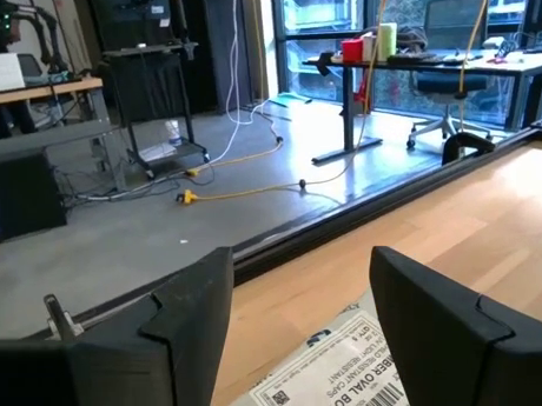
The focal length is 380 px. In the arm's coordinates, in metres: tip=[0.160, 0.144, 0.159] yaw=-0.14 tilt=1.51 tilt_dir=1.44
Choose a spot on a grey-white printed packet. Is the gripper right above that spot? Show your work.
Grey-white printed packet: pixel (339, 377)
Where the gripper would land: below the picture
Error right in the picture ≈ 0.027 m
Error up in the picture ≈ 0.075 m
Picture right, in the arm's axes = (cos(yaw), sin(yaw)) = (cos(-0.14), sin(-0.14)) = (0.990, -0.140)
Picture up, in the arm's axes = (-sin(yaw), cos(yaw)) = (0.140, 0.990)
Move = error right × picture right + error up × picture up = 0.027 × (0.990, -0.140) + 0.075 × (0.140, 0.990) = (0.037, 0.070) m
New position = tip + move = (0.160, 0.144) + (0.037, 0.070) = (0.197, 0.214) m
Length of the move = √(0.037² + 0.070²) = 0.079 m
Lined up (within 0.02 m)? 0.079 ≥ 0.02, so no
